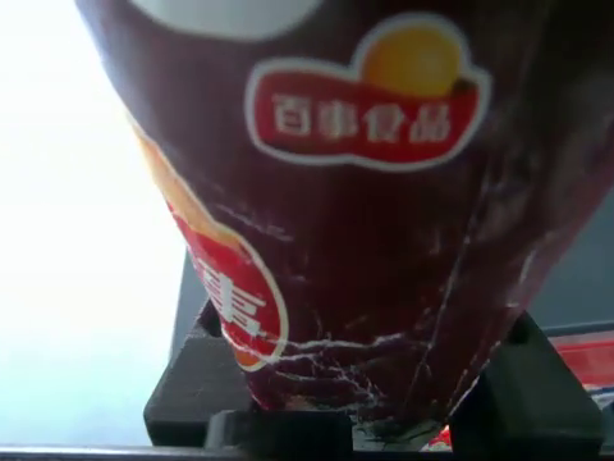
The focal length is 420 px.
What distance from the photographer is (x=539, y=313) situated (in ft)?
0.902

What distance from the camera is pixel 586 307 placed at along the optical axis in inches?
10.92

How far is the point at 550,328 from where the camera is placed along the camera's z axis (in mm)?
268

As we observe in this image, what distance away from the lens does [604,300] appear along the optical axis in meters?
0.281

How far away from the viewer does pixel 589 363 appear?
0.272 m

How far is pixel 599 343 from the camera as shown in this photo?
26.8cm
